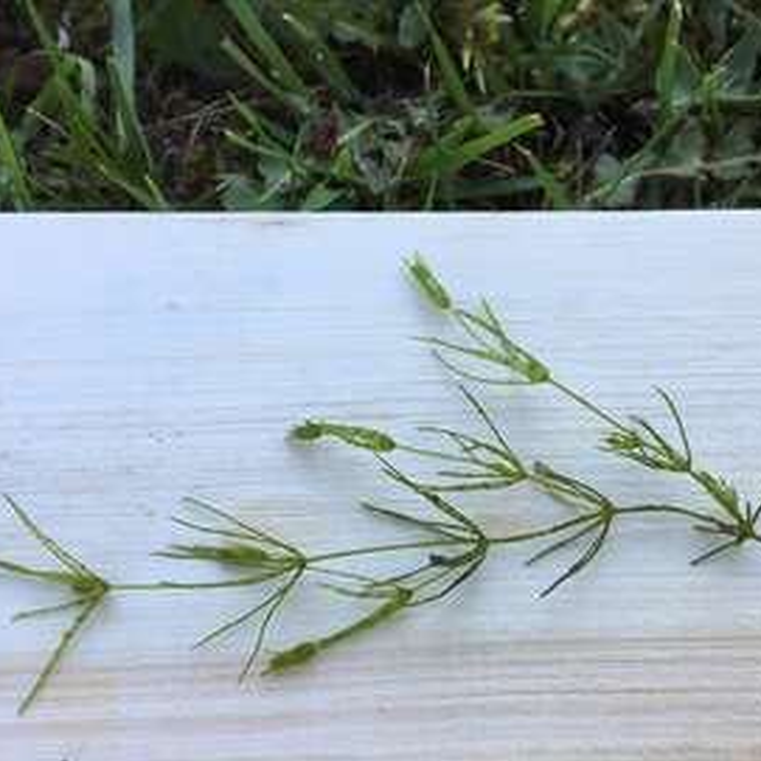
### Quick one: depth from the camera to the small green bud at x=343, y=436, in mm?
361 mm

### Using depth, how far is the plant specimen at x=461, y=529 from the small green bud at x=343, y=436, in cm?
2.2 cm

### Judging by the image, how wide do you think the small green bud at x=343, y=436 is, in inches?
0.1 in

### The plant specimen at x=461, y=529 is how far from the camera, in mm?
359 mm

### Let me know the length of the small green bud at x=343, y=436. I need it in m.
0.016 m

